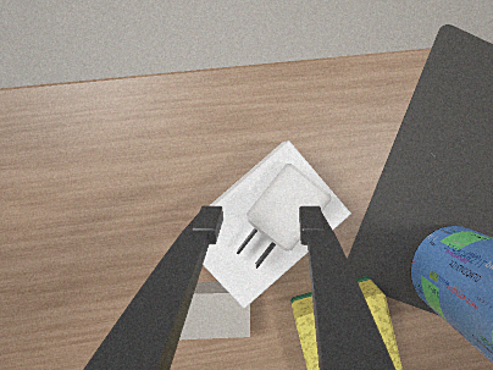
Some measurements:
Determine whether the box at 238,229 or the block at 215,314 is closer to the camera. the box
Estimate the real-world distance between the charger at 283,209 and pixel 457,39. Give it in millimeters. 191 mm
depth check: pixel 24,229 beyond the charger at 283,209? yes
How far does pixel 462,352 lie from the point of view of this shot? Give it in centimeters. 24.8 cm
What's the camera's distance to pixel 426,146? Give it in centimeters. 23.0 cm
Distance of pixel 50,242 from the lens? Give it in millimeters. 247 mm
